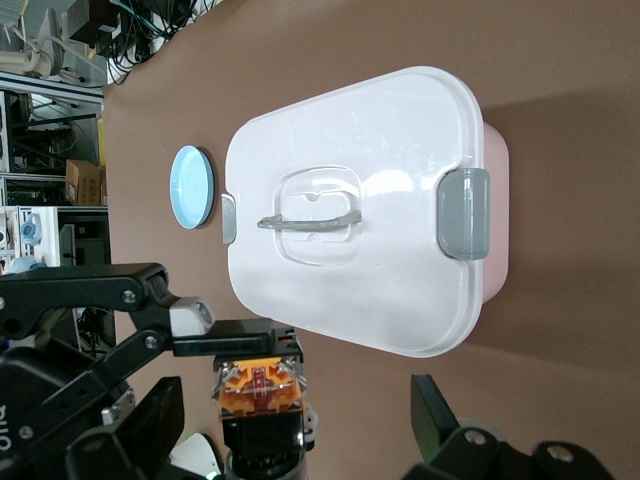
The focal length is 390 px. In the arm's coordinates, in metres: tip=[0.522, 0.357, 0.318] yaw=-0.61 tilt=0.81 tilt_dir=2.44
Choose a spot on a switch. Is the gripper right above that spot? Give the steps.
Switch: pixel (260, 385)
Spot straight below the gripper: (296, 382)
Error right in the image: about -0.009 m
Error up in the image: about 0.000 m
Image right, in the arm's axes = (cos(yaw), sin(yaw)) = (cos(-0.61), sin(-0.61)) = (0.820, -0.573)
Image up, in the arm's axes = (-sin(yaw), cos(yaw)) = (0.573, 0.820)
Move = error right * image right + error up * image up = -0.009 * (0.820, -0.573) + 0.000 * (0.573, 0.820) = (-0.007, 0.005) m
New position = tip + move = (0.522, 0.357) + (-0.007, 0.005) = (0.515, 0.362) m
Distance to move = sqrt((-0.007)^2 + 0.005^2) = 0.009 m
Lined up (within 0.02 m)? 0.009 < 0.02, so yes
